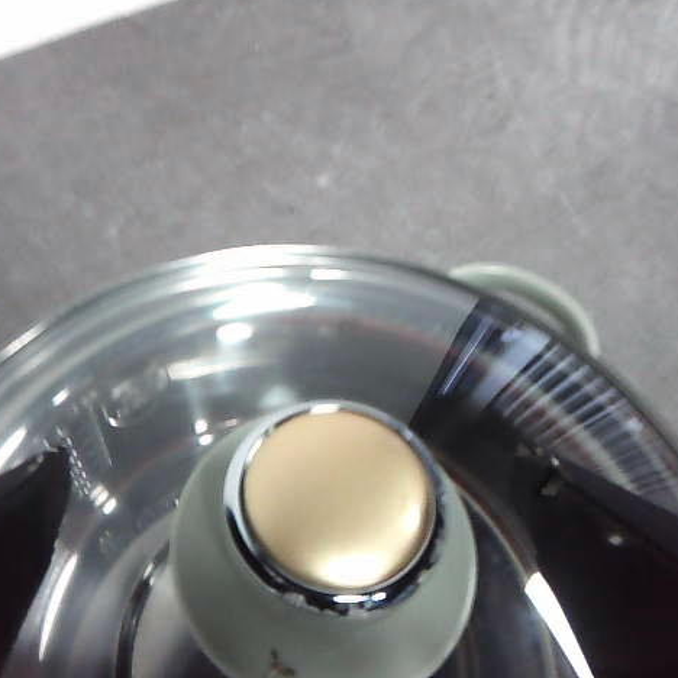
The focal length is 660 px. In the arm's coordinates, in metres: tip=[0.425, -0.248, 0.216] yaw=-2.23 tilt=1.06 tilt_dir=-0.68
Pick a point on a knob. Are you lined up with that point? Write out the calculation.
Knob: at (326, 539)
Where the gripper would land if lowered straight down: (292, 482)
Offset right in the picture ≈ 0.007 m
Offset up in the picture ≈ -0.012 m
Picture right, in the arm's axes = (cos(yaw), sin(yaw)) = (cos(-2.23), sin(-2.23)) = (-0.612, -0.790)
Picture up, in the arm's axes = (-sin(yaw), cos(yaw)) = (0.790, -0.612)
Move = offset right × picture right + offset up × picture up = 0.007 × (-0.612, -0.790) + (-0.012) × (0.790, -0.612) = (-0.014, 0.002) m
New position = tip + move = (0.425, -0.248) + (-0.014, 0.002) = (0.411, -0.246) m
Distance to move = √((-0.014)² + 0.002²) = 0.014 m
Lined up (within 0.02 m)? 0.014 < 0.02, so yes
